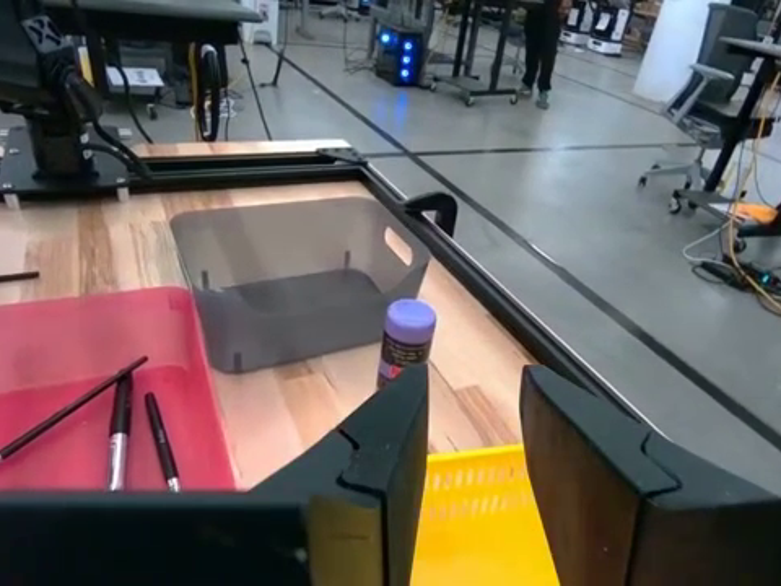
Suppose you drive the end effector forward by 50 cm. Would you still come up short of the purple bottle? No
How far must the arm move sideways so the gripper is aligned with the purple bottle in cm? Left 2.1 cm
